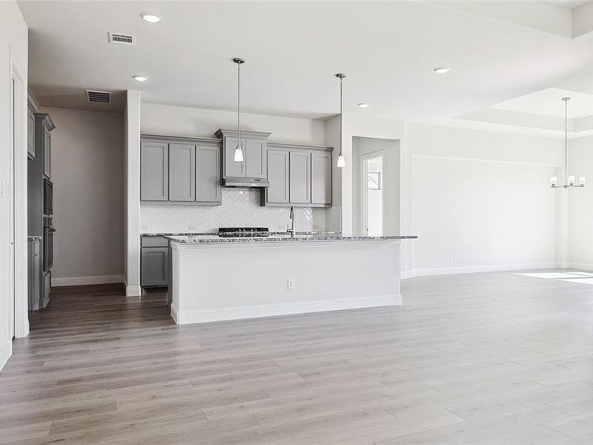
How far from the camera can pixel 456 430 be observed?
2.30 m

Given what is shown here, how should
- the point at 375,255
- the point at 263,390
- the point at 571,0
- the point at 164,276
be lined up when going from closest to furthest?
the point at 263,390 → the point at 571,0 → the point at 375,255 → the point at 164,276

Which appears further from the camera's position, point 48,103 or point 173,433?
point 48,103

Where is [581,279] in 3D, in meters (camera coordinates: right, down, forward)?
(4.99, 1.01, 8.00)

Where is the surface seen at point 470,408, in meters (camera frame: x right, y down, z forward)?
(0.97, 1.04, 2.57)

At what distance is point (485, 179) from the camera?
373 inches

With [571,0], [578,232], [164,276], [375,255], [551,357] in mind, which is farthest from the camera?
[578,232]

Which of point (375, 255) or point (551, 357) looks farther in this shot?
point (375, 255)

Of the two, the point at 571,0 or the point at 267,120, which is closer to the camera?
the point at 571,0

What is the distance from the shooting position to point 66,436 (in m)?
2.30

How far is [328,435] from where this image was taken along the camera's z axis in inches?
89.1

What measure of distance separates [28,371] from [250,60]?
3.71m

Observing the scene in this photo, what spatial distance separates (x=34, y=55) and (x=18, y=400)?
3838mm

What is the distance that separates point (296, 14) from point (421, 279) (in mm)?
5372

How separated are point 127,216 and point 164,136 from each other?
133 cm

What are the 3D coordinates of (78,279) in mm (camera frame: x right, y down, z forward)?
(-3548, 926, 7706)

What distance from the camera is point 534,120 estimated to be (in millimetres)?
9260

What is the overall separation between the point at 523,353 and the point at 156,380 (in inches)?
109

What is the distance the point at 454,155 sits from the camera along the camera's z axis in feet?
29.7

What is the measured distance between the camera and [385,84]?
6132mm

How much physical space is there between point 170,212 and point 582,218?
850 cm

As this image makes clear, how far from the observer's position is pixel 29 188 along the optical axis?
5350 mm

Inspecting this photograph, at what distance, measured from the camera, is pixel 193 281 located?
4.80 meters
